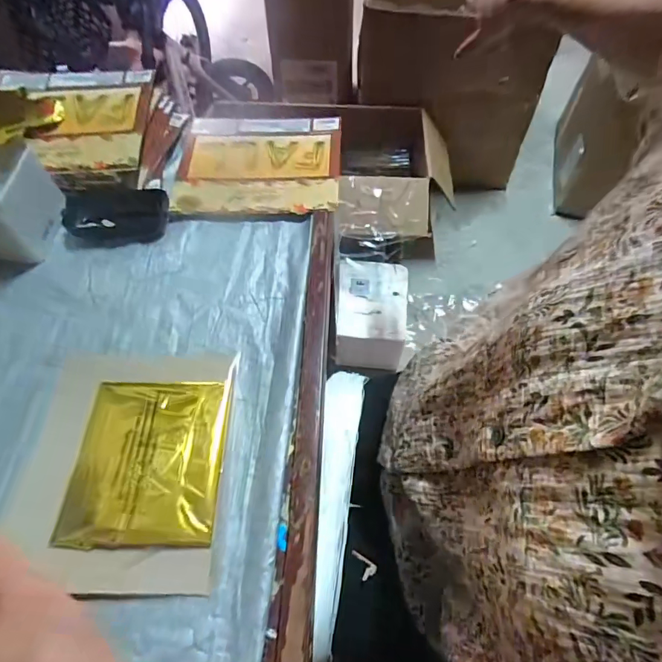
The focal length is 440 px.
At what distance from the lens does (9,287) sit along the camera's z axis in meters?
0.463

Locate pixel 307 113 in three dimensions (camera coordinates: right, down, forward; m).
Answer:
(-0.070, -0.653, 1.310)

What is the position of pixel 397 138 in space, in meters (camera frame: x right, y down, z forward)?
(0.229, -0.665, 1.504)

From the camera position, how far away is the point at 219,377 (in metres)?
0.405

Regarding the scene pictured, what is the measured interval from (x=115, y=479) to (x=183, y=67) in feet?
4.914

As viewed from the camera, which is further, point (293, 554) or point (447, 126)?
point (447, 126)

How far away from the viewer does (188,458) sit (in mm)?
361

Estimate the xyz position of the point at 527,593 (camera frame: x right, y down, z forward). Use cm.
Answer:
(9.2, 12.3, 20.4)

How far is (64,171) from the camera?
492mm

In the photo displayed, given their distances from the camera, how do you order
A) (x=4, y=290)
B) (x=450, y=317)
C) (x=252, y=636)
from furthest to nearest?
(x=450, y=317) → (x=4, y=290) → (x=252, y=636)

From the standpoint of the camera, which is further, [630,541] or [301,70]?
[301,70]

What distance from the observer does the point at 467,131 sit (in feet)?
5.058

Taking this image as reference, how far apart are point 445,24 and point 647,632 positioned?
1342 mm

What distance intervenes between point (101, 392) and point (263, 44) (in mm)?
1880

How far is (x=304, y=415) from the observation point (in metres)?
0.376

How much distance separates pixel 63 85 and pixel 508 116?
1.451 m

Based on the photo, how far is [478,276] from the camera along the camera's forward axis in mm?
1460

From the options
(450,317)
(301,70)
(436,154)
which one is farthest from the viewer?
(436,154)

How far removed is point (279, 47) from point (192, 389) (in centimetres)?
143.5

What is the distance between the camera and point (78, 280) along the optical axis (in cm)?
46.3

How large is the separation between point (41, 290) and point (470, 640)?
50.3 centimetres

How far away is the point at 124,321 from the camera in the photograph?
1.438 feet

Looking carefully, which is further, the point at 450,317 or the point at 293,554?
the point at 450,317
